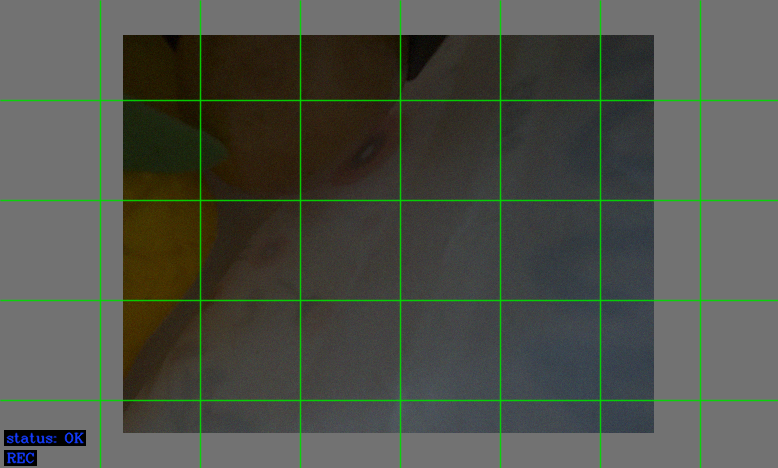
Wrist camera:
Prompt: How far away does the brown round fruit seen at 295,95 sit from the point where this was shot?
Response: 6.6 cm

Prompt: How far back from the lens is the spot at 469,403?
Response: 5.6 cm

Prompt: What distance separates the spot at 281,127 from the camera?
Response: 6.7 cm

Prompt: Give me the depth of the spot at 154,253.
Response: 6.4 cm

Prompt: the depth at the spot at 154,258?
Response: 6.4 cm

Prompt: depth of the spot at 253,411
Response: 6.5 cm

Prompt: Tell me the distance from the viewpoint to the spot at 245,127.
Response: 6.6 cm

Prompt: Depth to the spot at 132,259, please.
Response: 6.1 cm

